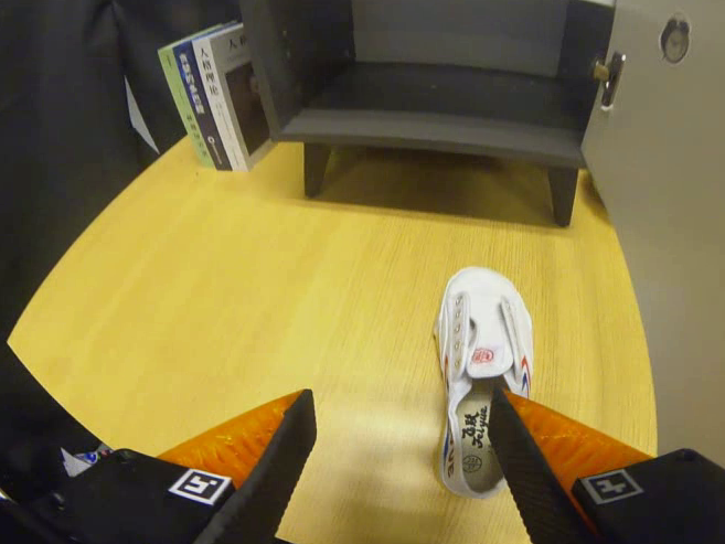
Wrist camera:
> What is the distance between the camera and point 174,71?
Around 13.5 cm
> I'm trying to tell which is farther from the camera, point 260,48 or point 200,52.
Point 200,52
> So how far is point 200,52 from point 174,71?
Around 2.2 cm
